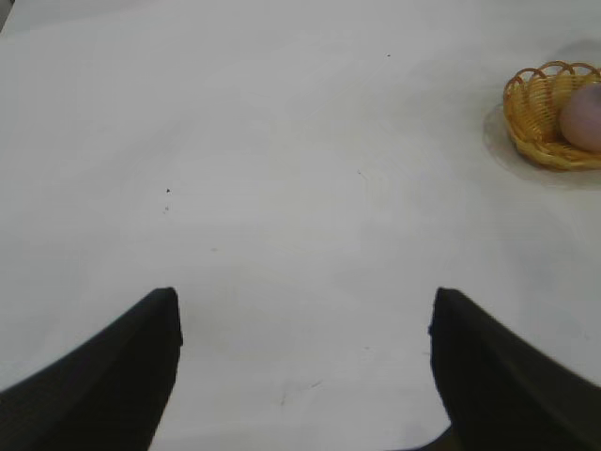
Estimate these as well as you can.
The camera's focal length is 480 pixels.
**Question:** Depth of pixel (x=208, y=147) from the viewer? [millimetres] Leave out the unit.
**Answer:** 485

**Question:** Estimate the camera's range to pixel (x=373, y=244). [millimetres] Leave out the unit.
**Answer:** 422

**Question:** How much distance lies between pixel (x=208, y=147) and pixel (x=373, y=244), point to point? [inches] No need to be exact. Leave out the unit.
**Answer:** 8

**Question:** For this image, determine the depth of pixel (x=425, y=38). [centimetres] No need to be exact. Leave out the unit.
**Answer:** 59

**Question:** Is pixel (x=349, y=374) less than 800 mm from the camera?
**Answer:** Yes

